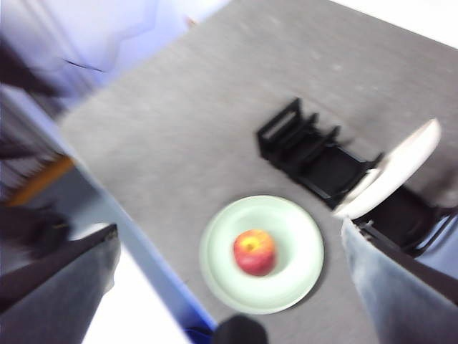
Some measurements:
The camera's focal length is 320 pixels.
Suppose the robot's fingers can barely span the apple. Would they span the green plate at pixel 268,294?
no
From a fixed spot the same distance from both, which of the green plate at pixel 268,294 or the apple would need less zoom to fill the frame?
the green plate
